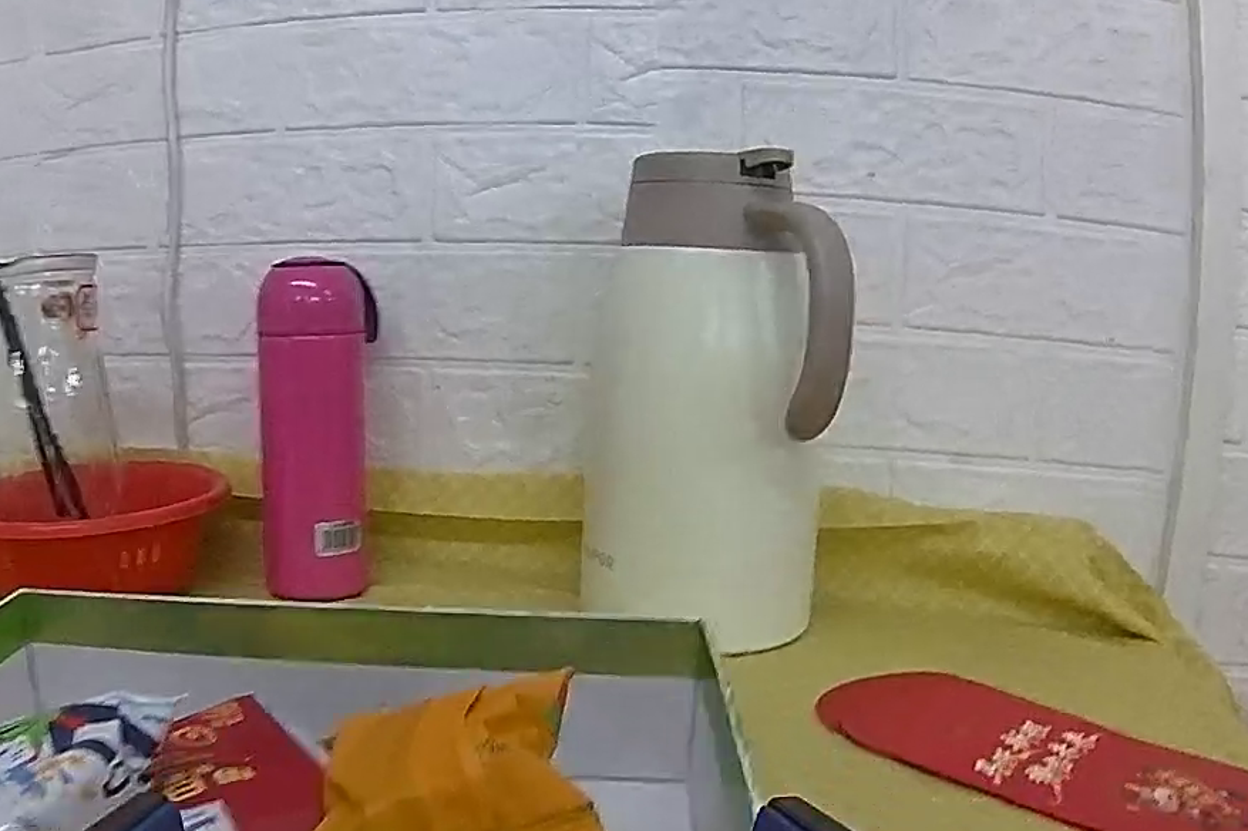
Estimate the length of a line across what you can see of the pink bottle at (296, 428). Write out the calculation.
Actual span: about 6.5 cm
Opposite edges: (258, 428), (367, 428)
Apparent span = 367 - 258 = 109 px
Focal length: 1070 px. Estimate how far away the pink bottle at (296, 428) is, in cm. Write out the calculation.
Depth = focal length * actual span / apparent span = 1070 * 6.5 / 109 = 63.8 cm
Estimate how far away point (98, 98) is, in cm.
66.8
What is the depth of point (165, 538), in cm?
59.2
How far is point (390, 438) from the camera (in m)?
0.69
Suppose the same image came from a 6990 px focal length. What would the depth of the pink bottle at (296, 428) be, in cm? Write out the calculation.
Depth = focal length * actual span / apparent span = 6990 * 6.5 / 109 = 416.8 cm
